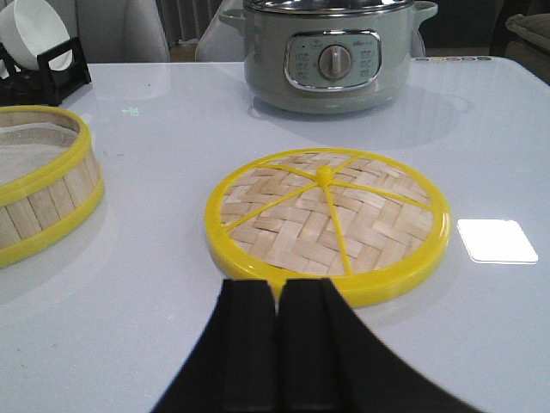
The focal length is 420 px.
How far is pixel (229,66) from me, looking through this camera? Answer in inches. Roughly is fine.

33 inches.

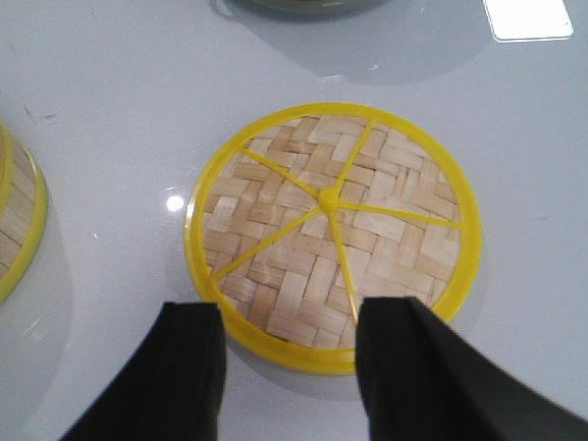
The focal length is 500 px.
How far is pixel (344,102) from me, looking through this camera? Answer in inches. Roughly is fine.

18 inches.

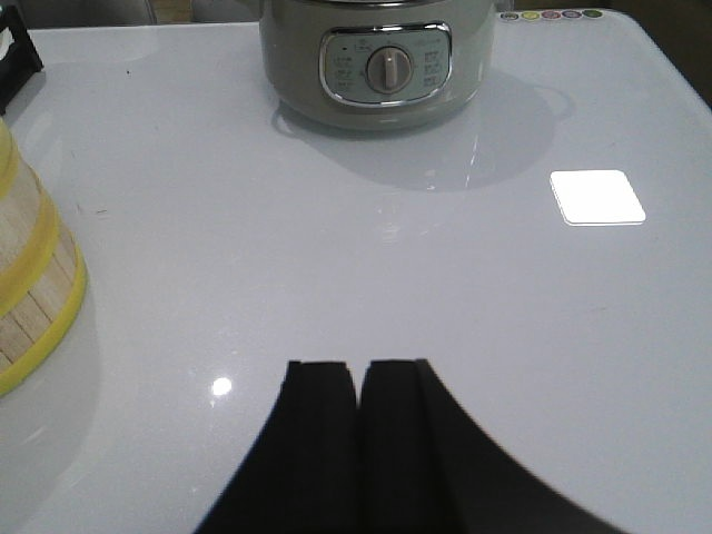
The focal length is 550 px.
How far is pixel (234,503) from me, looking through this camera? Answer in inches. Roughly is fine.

3 inches.

